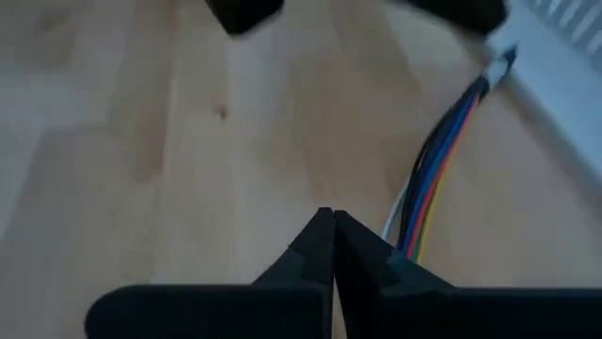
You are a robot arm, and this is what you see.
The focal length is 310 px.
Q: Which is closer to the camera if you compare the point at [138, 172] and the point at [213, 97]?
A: the point at [138, 172]
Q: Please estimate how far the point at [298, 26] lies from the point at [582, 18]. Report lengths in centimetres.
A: about 19.2 cm
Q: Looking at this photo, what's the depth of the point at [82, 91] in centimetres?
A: about 22.0 cm
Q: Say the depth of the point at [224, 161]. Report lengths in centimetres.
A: about 18.3 cm
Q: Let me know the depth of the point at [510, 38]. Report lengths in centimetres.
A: about 21.2 cm
